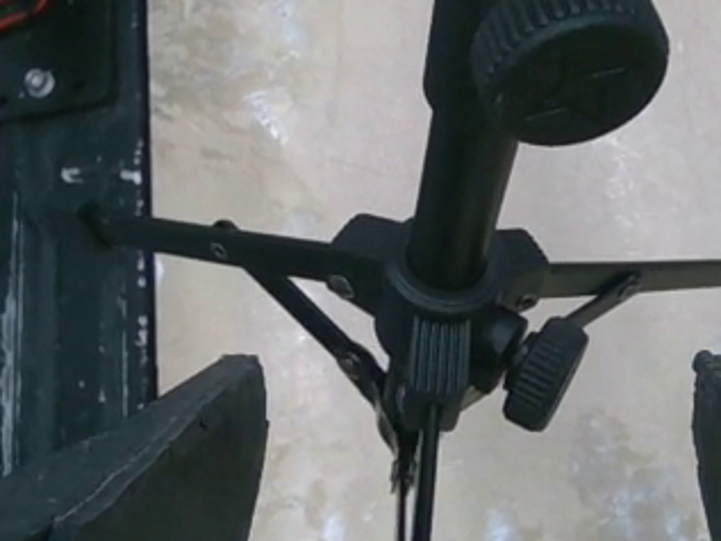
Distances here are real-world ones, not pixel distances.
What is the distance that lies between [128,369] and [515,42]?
1.219 feet

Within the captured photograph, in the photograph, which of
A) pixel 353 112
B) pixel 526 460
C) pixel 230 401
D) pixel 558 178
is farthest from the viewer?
pixel 353 112

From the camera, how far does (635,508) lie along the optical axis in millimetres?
379

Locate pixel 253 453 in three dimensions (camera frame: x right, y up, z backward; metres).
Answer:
(-0.015, -0.026, -0.145)

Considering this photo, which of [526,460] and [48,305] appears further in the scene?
[48,305]

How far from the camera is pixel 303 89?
1.534 ft

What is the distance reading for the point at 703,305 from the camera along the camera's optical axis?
0.390 meters

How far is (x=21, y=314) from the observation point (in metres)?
0.471

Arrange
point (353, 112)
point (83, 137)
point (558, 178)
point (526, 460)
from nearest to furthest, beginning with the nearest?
point (526, 460) → point (558, 178) → point (353, 112) → point (83, 137)

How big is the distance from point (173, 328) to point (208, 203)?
0.193 feet

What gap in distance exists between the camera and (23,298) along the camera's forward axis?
47.3 cm

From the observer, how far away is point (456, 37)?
12.5 centimetres

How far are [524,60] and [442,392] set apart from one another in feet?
0.263

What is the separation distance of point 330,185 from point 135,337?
0.358ft

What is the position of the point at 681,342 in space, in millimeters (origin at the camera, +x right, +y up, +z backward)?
(130, -29, -389)

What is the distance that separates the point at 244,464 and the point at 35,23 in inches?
16.55

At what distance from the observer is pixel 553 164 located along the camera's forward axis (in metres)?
0.423

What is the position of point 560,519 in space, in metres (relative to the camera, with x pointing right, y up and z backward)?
(0.079, -0.097, -0.386)

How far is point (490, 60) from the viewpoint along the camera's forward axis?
10.9 centimetres

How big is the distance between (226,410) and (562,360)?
2.94 inches

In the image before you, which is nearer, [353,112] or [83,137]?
[353,112]

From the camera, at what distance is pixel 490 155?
0.473ft

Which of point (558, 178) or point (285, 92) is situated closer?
point (558, 178)
